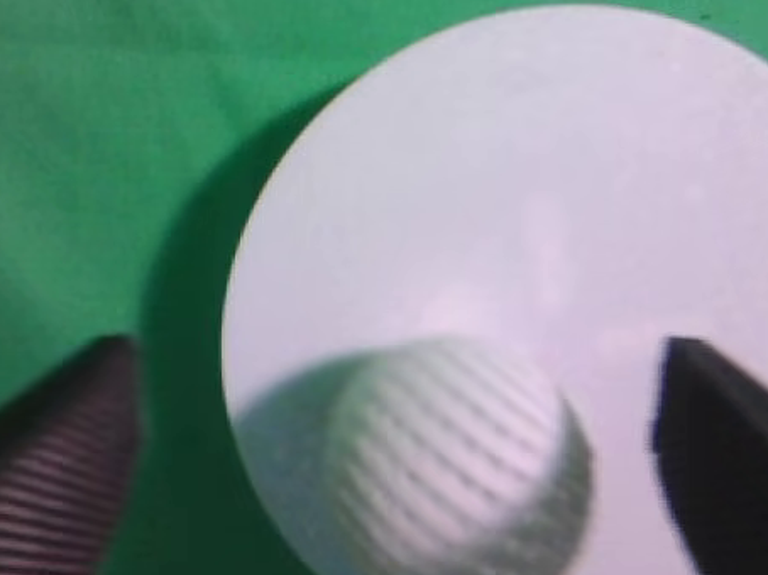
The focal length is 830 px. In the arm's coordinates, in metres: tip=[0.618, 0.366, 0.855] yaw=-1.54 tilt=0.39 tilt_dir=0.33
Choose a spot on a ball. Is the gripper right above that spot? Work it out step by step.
Ball: at (459, 472)
Spot straight below the gripper: (403, 401)
Offset right in the image ≈ 0.009 m
Offset up in the image ≈ -0.004 m
Image right, in the arm's axes = (cos(yaw), sin(yaw)) = (cos(-1.54), sin(-1.54)) = (0.031, -1.000)
Image up, in the arm's axes = (-sin(yaw), cos(yaw)) = (1.000, 0.031)
Move = offset right × image right + offset up × image up = 0.009 × (0.031, -1.000) + (-0.004) × (1.000, 0.031) = (-0.004, -0.009) m
Goal = tip + move = (0.618, 0.366) + (-0.004, -0.009) = (0.614, 0.357) m
Length of the move = √((-0.004)² + (-0.009)²) = 0.010 m
Lined up (within 0.02 m)? 0.010 < 0.02, so yes
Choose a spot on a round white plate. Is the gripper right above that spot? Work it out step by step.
Round white plate: at (641, 193)
Spot straight below the gripper: (403, 401)
Offset right in the image ≈ 0.040 m
Offset up in the image ≈ 0.030 m
Image right, in the arm's axes = (cos(yaw), sin(yaw)) = (cos(-1.54), sin(-1.54)) = (0.031, -1.000)
Image up, in the arm's axes = (-sin(yaw), cos(yaw)) = (1.000, 0.031)
Move = offset right × image right + offset up × image up = 0.040 × (0.031, -1.000) + 0.030 × (1.000, 0.031) = (0.031, -0.039) m
Goal = tip + move = (0.618, 0.366) + (0.031, -0.039) = (0.649, 0.327) m
Length of the move = √(0.031² + (-0.039)²) = 0.050 m
Lined up (within 0.02 m)? 0.050 ≥ 0.02, so no
